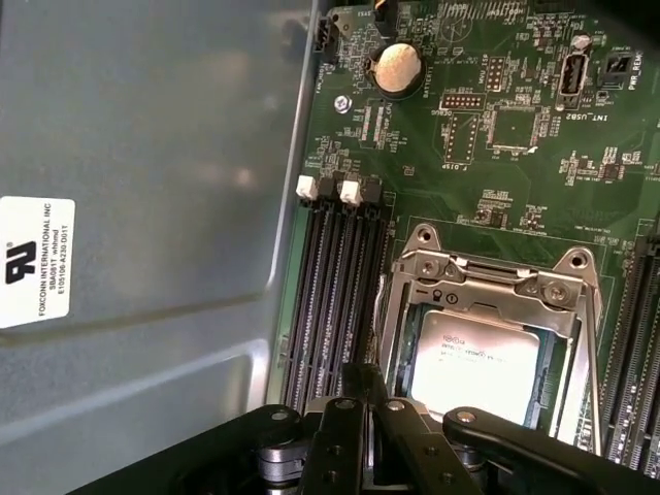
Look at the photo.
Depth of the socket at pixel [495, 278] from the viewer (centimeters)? 14.9 centimeters, roughly.
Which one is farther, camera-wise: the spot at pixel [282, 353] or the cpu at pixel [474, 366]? The spot at pixel [282, 353] is farther.
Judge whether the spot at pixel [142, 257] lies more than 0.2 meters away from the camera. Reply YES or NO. NO.
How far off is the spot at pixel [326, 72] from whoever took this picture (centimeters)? The camera is 18.4 centimeters from the spot at pixel [326, 72].
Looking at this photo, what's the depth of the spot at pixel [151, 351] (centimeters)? Somewhere near 13.2 centimeters.
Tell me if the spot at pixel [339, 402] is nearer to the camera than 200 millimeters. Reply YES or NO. YES.
